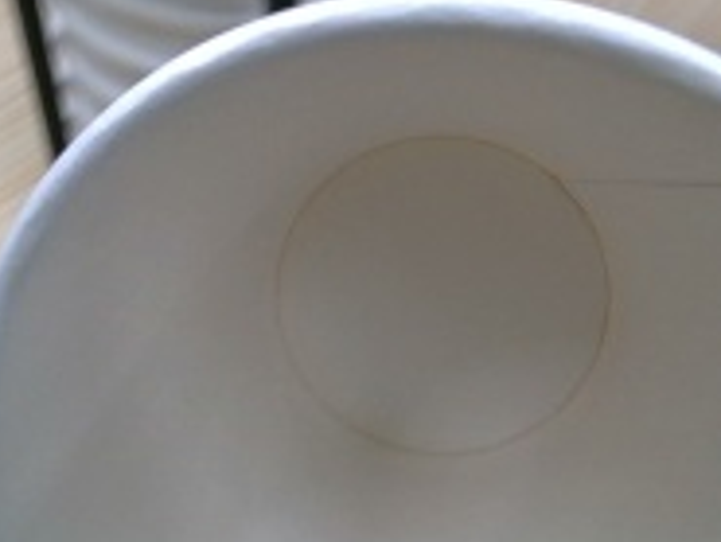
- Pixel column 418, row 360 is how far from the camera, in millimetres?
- It's about 98 mm away.
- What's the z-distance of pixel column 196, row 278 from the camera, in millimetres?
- About 82 mm.
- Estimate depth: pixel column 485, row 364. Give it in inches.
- Looks like 3.8 in.
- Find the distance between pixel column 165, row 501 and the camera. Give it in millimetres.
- Around 81 mm.
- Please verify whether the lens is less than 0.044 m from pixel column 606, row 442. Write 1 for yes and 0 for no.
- 0
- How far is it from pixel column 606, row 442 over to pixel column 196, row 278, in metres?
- They're about 0.046 m apart.
